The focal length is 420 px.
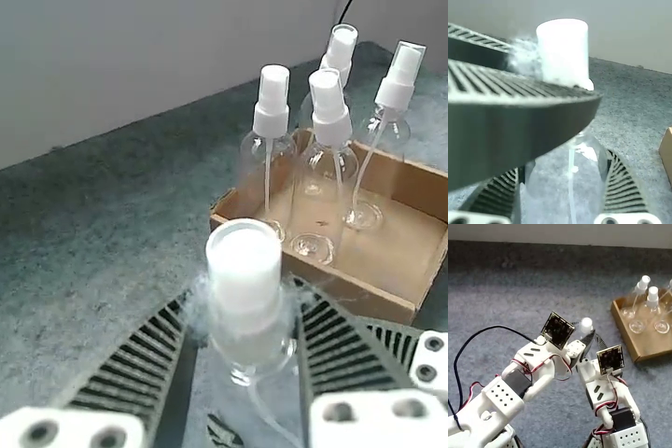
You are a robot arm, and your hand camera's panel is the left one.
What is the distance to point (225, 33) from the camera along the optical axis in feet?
1.658

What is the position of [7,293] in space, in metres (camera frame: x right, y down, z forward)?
(-0.146, 0.047, 0.291)

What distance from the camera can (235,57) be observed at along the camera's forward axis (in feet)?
1.763

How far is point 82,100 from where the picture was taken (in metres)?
0.444

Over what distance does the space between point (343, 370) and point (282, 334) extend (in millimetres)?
27

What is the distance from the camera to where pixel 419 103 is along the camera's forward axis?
44.0 centimetres

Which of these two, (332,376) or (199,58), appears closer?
(332,376)

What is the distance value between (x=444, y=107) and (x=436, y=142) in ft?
0.218

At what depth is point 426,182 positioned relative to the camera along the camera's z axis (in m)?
0.329

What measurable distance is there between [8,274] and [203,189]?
157 millimetres

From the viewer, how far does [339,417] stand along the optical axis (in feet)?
0.245

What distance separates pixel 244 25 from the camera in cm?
51.6

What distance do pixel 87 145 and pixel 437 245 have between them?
1.042ft

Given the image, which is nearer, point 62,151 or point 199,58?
point 62,151

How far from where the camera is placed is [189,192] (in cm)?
35.2

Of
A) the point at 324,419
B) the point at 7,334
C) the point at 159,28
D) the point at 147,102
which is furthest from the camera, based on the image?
the point at 147,102

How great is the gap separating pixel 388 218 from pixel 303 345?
0.261 meters

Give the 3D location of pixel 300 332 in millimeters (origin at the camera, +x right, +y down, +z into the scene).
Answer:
(18, 25, 99)

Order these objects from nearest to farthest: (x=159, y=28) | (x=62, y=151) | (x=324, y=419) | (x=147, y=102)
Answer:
(x=324, y=419) → (x=62, y=151) → (x=159, y=28) → (x=147, y=102)

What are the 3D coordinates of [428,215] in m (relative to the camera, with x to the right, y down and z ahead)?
(0.163, -0.006, 0.331)

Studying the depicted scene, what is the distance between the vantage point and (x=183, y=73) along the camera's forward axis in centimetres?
50.2

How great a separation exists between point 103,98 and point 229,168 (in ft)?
0.585

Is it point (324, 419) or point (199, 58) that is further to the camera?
point (199, 58)
